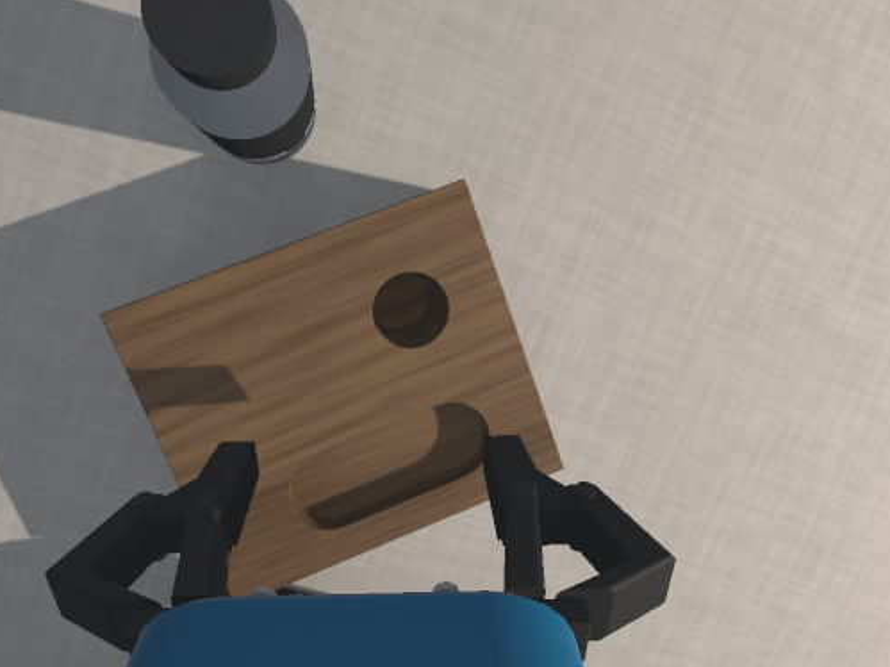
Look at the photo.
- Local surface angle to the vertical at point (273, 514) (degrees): 90
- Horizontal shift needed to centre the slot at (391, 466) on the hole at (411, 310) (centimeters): 5.8
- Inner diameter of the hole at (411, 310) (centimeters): 2.8
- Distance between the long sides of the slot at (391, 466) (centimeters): 3.0
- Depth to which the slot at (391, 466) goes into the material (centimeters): 1.0
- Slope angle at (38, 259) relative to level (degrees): 0
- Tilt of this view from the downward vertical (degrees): 15
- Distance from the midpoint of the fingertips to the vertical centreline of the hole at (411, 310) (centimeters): 4.1
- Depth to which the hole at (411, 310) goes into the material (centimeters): 4.6
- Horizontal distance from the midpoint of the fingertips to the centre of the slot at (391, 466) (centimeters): 2.3
